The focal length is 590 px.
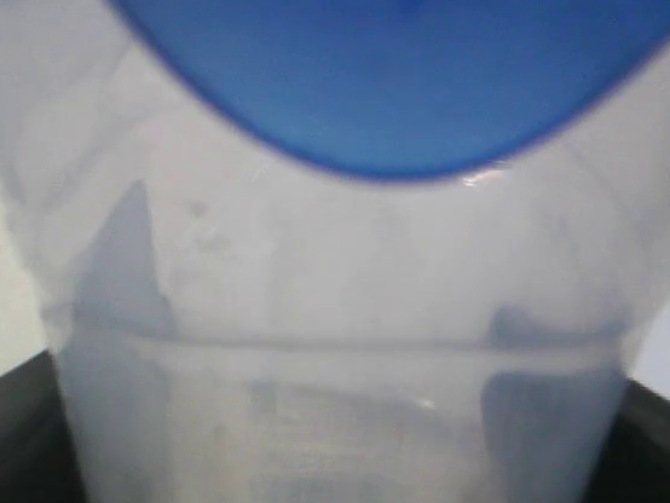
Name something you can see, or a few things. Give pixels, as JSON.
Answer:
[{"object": "container", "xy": [338, 347]}, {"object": "lid", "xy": [399, 57]}]

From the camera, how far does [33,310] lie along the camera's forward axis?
0.973 ft

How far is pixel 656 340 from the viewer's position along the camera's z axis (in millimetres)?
251

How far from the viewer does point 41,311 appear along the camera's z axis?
0.984 feet

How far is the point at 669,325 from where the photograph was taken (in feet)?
0.842

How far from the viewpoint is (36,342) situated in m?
0.278

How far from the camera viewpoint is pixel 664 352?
246mm

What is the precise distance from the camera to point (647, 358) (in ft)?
0.802

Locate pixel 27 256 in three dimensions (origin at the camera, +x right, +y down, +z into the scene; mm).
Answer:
(-174, 3, 341)

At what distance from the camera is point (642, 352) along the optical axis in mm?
247
